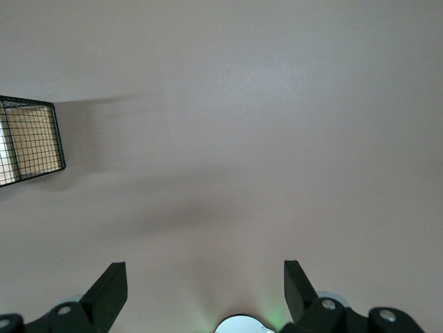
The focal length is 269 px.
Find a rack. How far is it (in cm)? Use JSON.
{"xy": [27, 142], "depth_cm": 57.5}
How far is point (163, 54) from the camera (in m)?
0.60
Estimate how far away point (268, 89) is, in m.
0.61
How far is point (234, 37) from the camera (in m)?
0.59
